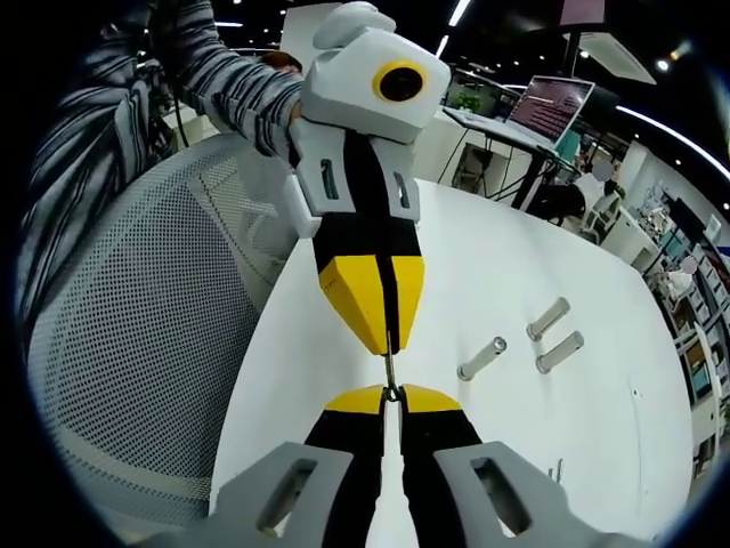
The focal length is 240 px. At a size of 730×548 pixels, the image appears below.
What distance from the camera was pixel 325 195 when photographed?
106mm

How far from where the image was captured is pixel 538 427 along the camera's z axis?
17.7 centimetres

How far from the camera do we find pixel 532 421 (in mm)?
182

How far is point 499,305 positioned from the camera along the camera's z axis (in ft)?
0.943

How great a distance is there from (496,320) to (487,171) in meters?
2.386

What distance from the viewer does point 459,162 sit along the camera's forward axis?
1.764 meters

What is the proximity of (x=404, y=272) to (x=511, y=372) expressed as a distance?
0.199 m

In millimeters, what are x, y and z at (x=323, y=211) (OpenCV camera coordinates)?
(-25, -30, 103)

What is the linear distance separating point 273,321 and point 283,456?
0.618ft

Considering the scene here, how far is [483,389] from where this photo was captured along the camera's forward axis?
205 millimetres

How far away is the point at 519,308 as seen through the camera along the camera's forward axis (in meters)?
0.290

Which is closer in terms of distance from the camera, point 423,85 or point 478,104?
point 423,85

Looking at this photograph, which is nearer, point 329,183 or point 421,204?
point 329,183

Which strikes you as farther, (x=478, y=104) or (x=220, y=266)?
(x=478, y=104)

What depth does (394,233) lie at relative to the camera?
12.3cm

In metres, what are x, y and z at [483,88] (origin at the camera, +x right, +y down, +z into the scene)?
(2.212, -4.078, 3.605)

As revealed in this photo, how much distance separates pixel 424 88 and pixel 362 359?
211mm
